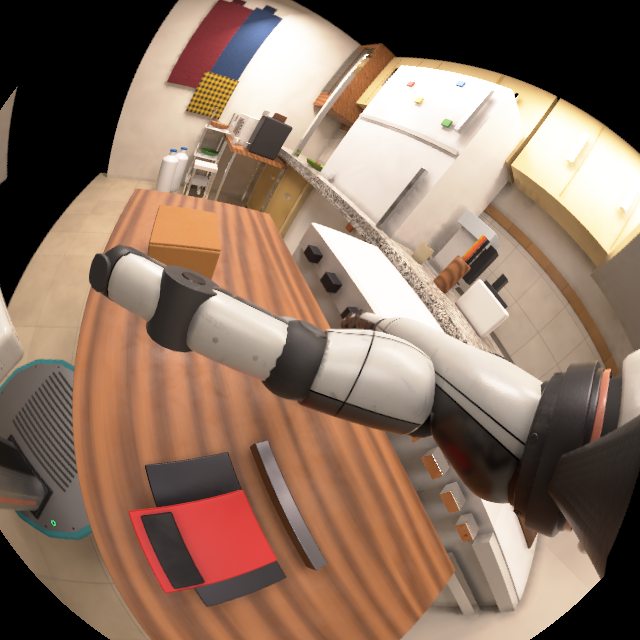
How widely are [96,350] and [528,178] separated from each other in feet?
5.963

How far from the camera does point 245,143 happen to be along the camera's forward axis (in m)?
1.487

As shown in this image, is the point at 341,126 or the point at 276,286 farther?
the point at 341,126

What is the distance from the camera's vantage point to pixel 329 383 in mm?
77

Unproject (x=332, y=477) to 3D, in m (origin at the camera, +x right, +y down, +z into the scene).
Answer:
(0.019, 0.238, 0.292)

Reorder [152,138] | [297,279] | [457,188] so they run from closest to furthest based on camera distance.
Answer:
[297,279]
[457,188]
[152,138]

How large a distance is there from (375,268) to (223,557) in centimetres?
82.1

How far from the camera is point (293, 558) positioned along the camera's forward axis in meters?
0.178

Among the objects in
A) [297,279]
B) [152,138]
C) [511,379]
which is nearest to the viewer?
[511,379]

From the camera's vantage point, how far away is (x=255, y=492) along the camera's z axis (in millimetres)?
226

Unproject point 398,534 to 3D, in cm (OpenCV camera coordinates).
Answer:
(13.4, 36.7, 25.6)

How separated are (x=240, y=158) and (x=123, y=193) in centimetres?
142.7

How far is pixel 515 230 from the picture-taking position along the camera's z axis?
3.442 feet

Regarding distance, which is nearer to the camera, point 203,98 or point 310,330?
point 310,330

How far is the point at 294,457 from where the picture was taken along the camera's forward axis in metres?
0.288

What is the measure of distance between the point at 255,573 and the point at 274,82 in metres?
3.244

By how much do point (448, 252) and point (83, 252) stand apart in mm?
2364

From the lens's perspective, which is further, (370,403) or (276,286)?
(276,286)

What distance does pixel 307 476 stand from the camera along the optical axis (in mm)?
276

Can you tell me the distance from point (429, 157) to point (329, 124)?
7.228 ft

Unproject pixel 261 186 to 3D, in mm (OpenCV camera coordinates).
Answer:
(-638, -1456, 2172)

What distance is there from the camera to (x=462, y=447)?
0.063 metres

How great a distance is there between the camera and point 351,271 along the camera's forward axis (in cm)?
63.7
